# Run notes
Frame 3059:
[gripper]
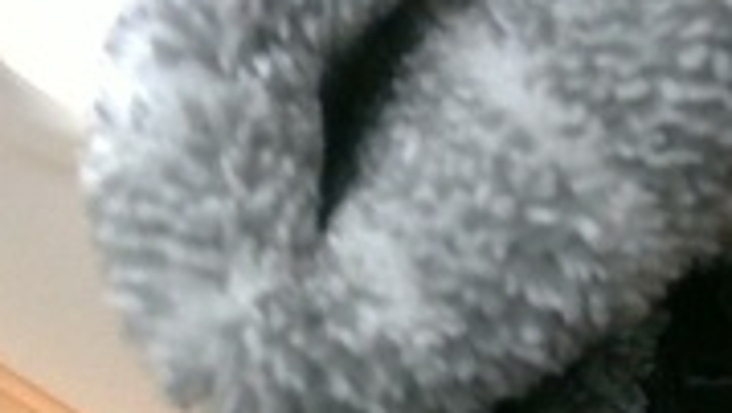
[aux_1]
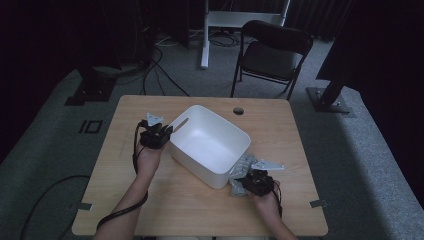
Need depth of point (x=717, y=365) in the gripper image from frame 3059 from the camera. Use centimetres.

7.5

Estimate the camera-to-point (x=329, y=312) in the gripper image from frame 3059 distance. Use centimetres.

7.1

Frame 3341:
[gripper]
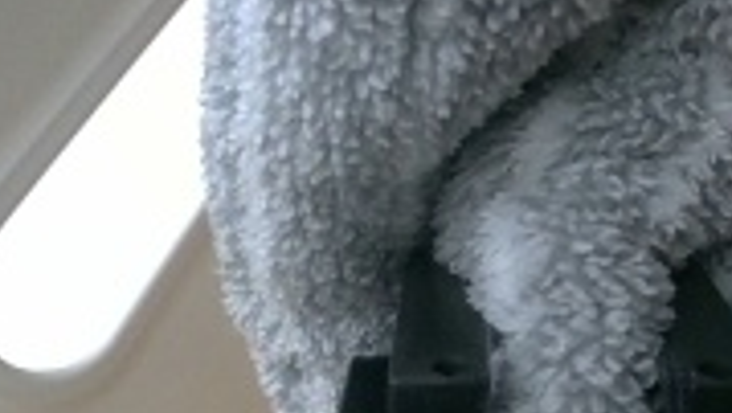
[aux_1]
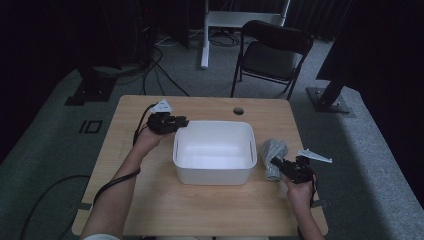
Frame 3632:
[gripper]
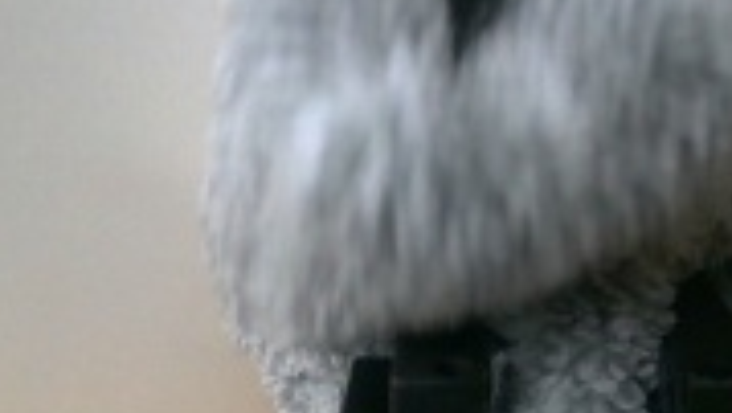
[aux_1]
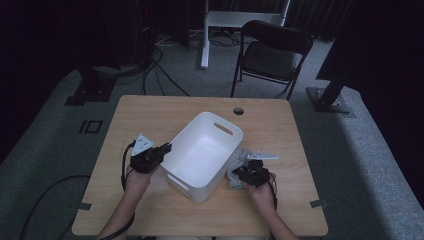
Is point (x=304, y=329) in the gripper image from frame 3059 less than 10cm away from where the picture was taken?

yes

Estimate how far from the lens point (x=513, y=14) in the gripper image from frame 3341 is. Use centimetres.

7.7

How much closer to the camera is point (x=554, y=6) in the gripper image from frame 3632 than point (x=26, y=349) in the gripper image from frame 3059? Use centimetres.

12.8

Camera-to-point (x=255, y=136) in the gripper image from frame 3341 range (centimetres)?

8.4

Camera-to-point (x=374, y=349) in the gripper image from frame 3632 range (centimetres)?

8.9

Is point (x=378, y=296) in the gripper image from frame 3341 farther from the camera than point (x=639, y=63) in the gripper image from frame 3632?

yes

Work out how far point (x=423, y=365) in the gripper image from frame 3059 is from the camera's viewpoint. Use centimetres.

6.9

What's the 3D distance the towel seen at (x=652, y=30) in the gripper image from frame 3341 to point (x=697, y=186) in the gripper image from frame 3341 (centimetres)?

1.6

